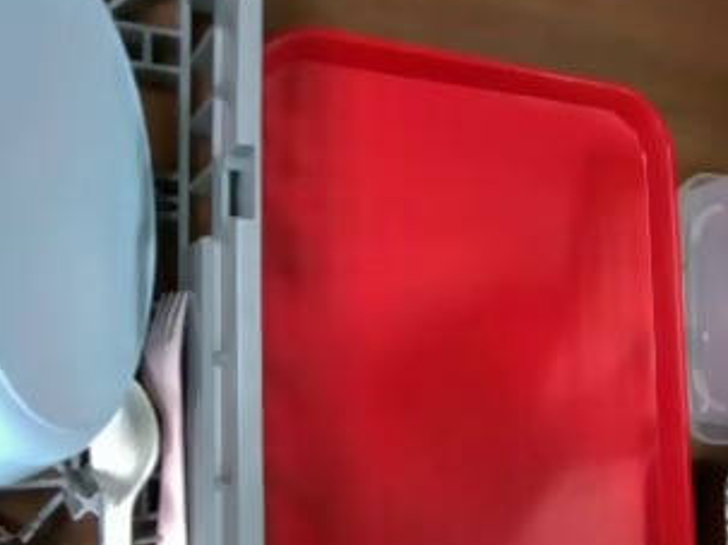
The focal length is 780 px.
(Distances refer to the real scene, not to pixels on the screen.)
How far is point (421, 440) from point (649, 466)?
0.544 feet

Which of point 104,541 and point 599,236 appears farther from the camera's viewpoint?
point 599,236

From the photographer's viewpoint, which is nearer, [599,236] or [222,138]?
[222,138]

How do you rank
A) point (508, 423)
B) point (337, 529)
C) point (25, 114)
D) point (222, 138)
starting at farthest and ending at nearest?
point (508, 423)
point (337, 529)
point (222, 138)
point (25, 114)

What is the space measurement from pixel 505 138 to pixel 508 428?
0.571ft

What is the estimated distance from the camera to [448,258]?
446mm

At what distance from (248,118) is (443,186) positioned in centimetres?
16.8

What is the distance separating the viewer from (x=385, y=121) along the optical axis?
44.0cm

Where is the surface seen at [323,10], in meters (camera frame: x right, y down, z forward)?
(-0.021, -0.144, 0.437)

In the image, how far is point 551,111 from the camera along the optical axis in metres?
0.486

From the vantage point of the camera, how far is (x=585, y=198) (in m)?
0.488

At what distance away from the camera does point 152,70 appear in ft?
1.268

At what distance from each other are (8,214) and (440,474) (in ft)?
0.934

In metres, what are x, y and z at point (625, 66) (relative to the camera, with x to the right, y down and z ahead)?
(0.178, -0.140, 0.520)

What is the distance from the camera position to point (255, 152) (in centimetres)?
30.7

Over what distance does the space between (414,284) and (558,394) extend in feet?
0.380

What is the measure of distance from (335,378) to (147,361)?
4.01 inches

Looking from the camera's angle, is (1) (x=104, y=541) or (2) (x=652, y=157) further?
(2) (x=652, y=157)

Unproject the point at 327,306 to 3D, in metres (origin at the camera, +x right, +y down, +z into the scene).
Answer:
(-0.018, 0.018, 0.415)

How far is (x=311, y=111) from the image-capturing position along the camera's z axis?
1.389 feet

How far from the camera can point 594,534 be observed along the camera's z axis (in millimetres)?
463

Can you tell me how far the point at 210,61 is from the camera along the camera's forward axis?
1.204 ft

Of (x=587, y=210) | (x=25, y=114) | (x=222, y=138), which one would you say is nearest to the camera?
(x=25, y=114)
